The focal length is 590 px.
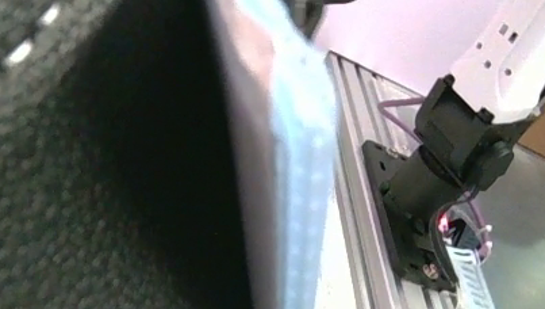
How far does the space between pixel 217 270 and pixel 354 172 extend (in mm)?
565

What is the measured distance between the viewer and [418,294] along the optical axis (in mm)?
514

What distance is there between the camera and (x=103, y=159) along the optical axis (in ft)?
0.166

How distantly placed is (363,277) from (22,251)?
1.553 ft

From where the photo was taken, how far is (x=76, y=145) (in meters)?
0.048

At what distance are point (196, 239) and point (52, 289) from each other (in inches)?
0.71

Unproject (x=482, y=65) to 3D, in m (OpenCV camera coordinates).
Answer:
(0.169, -0.071, 0.489)

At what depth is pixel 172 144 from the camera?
0.058m

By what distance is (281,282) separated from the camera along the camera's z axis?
0.210ft

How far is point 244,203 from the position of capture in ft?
0.212

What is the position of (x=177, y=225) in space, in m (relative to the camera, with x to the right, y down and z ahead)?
(-0.010, 0.007, 0.059)

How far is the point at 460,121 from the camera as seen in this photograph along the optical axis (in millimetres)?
512

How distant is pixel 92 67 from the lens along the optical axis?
0.049 m

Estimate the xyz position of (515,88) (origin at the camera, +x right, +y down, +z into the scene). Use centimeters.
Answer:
(18.9, -5.1, 47.0)

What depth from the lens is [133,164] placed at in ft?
0.177

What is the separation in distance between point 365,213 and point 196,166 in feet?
1.727

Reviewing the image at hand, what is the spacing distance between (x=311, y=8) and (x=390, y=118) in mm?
627

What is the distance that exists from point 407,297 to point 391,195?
114mm
